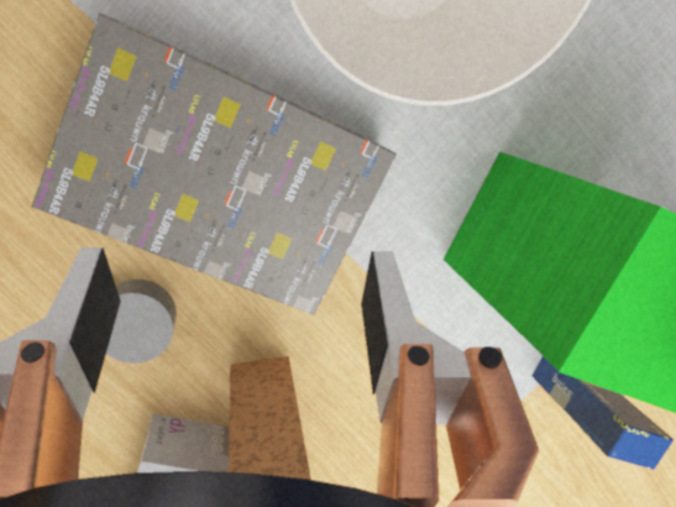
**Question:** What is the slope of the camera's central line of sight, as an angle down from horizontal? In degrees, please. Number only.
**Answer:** 67

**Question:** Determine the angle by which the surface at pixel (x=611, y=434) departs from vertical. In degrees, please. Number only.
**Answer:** 0

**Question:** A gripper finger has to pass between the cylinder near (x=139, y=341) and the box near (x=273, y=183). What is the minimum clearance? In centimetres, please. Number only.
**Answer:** 3.2

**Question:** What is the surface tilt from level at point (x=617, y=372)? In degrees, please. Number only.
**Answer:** 0

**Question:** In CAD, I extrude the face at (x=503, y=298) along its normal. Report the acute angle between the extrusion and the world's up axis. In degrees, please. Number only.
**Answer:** 90

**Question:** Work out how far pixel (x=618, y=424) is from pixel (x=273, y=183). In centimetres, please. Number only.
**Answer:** 24.1

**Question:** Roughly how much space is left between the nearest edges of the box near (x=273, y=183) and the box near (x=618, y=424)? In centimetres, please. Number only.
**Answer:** 17.9

